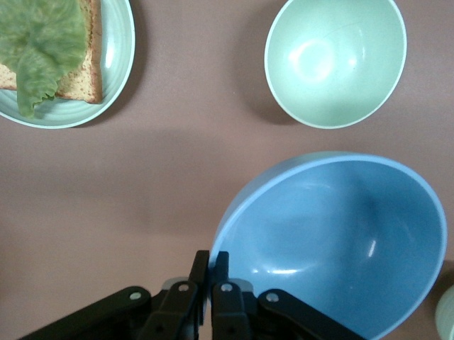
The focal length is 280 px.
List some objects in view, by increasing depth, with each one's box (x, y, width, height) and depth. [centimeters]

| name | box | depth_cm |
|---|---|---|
| green lettuce leaf | [0, 0, 87, 118] | 26.9 |
| bread slice | [0, 0, 103, 103] | 28.9 |
| light green plate | [0, 0, 135, 129] | 29.4 |
| light green bowl | [265, 0, 142, 129] | 30.5 |

